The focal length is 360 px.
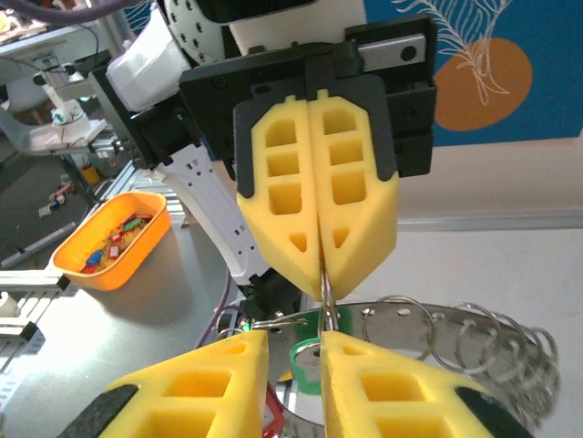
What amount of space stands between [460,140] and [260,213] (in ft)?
2.202

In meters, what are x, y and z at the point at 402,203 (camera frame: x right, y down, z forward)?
(0.249, -0.033, 0.791)

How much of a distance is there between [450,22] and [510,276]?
42.3 cm

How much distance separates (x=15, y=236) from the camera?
7.533ft

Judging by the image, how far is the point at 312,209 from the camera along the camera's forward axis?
10.8 centimetres

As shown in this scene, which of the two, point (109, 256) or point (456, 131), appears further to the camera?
point (109, 256)

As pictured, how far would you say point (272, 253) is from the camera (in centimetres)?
11.5

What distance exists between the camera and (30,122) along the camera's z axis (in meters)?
3.027

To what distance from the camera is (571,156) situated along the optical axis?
0.673 metres

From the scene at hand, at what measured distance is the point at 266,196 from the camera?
111 mm

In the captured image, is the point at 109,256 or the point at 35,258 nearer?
the point at 109,256

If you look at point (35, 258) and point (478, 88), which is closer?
point (478, 88)

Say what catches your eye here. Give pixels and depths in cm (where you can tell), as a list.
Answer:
- keyring [474,333]
- green key [305,370]: 11.9 cm
- orange bin [109,239]: 81.1 cm
- red key [276,418]

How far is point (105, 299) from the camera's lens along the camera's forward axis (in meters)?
0.695

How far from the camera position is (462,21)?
0.542m

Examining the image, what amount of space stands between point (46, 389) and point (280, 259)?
2.155ft

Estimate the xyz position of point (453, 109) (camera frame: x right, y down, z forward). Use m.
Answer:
(0.292, -0.196, 0.635)
